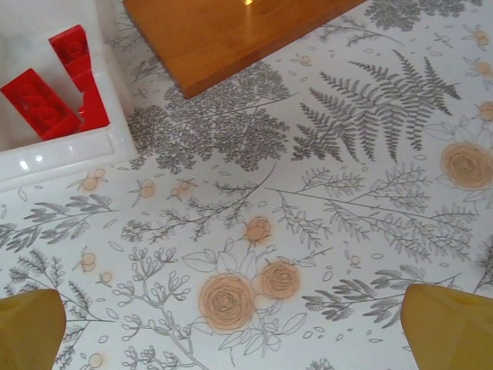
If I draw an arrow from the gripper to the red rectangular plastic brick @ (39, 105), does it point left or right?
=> left
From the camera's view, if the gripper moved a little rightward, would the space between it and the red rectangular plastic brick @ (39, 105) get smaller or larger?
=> larger
